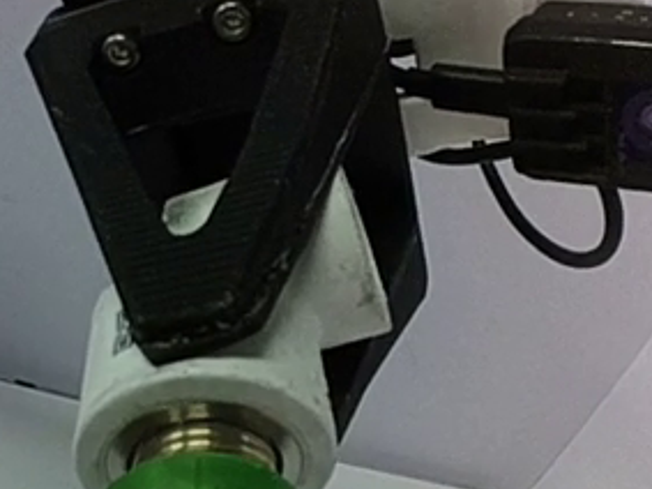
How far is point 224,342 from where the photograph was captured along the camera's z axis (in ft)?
0.332

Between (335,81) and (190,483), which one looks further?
(335,81)

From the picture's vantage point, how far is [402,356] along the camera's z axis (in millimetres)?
750

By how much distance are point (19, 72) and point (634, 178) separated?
0.511m

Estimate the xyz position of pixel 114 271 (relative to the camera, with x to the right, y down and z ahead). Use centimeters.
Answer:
(-2.9, 0.3, 10.6)

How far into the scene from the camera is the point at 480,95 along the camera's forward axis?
169 millimetres

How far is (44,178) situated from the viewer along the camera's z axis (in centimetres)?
60.5

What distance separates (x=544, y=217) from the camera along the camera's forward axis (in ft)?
2.306

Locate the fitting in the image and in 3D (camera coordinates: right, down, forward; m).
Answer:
[210, 404], at (-0.015, 0.021, 0.102)

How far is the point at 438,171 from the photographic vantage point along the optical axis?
0.663 metres

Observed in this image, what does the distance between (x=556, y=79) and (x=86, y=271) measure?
559 millimetres

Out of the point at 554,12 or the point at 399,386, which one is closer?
the point at 554,12

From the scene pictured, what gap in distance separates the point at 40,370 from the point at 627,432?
59.6 centimetres

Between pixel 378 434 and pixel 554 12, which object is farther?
pixel 378 434

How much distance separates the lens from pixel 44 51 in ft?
0.461

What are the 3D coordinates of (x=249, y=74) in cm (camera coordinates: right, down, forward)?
(-1.3, -3.0, 14.0)

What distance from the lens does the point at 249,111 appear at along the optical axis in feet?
0.474

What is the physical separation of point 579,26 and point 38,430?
0.596m
